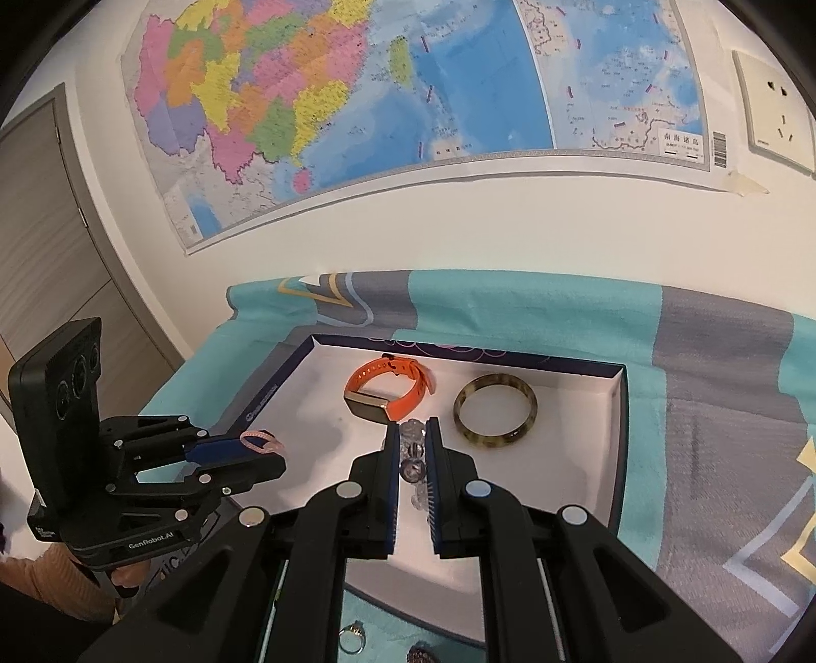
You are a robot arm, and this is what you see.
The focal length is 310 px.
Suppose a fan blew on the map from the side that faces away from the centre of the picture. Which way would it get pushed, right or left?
right
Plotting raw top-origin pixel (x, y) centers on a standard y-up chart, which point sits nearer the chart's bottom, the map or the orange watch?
the map
